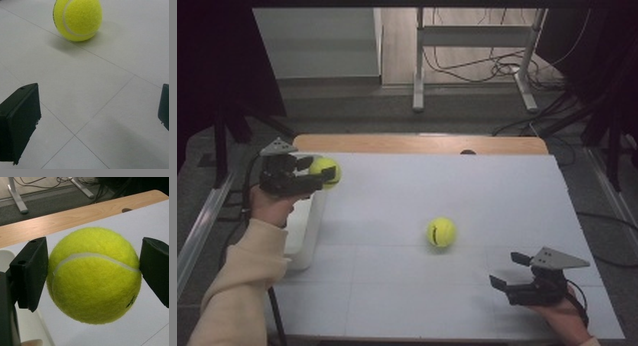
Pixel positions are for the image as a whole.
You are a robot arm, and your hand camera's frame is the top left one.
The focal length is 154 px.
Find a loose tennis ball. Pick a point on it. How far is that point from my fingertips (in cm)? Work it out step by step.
Where the fingertips would meet: at (97, 93), depth ≈ 11.2 cm
Loose tennis ball: at (77, 19), depth ≈ 18.2 cm
Ahead = object depth − fingertip depth = 18.2 − 11.2 = 7.0 cm
Right of the fingertips ≈ -1.8 cm
Down from the fingertips ≈ -8.4 cm
Straight-line distance = √(ahead² + right² + down²) = √(7.0² + (-1.8)² + (-8.4)²) = 11.1 cm
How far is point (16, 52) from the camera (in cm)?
22.9
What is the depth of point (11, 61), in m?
0.22
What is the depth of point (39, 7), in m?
0.33
